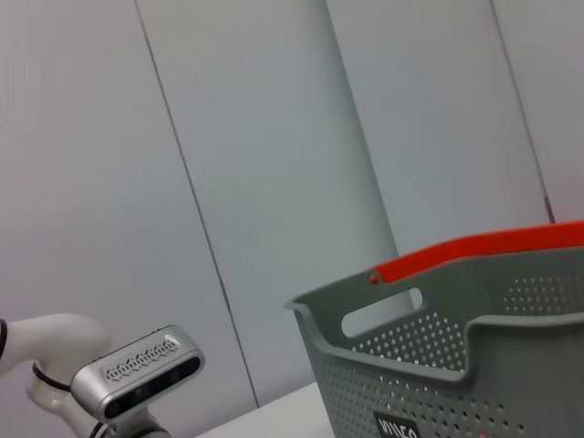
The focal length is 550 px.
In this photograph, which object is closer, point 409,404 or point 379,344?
point 409,404

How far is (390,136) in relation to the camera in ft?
2.96

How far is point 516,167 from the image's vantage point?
653mm

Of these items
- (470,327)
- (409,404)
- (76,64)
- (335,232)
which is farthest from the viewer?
(335,232)

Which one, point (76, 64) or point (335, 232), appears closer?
point (76, 64)

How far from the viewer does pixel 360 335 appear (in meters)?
0.62

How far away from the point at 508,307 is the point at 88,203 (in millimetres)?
596

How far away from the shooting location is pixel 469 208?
754mm

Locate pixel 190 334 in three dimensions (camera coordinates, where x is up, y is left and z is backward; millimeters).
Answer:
(-178, 168, -867)

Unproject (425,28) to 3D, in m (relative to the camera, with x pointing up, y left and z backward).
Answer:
(0.257, -0.171, -0.744)

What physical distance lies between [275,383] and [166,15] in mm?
625

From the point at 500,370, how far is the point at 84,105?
73.0 cm

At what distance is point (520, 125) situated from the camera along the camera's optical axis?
62.8 cm

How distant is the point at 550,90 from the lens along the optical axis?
22.66 inches

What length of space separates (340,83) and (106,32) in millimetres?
405

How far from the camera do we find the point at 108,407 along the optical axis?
1.321 feet

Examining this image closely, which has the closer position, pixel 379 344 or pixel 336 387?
pixel 336 387

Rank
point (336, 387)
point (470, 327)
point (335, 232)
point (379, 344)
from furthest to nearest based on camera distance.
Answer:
point (335, 232) > point (379, 344) > point (336, 387) > point (470, 327)

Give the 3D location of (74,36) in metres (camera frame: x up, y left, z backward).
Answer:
(0.279, 0.336, -0.841)

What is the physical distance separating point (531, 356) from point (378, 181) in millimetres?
712

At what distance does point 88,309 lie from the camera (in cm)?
81.3

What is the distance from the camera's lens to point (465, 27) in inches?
26.44

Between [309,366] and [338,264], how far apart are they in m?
0.18
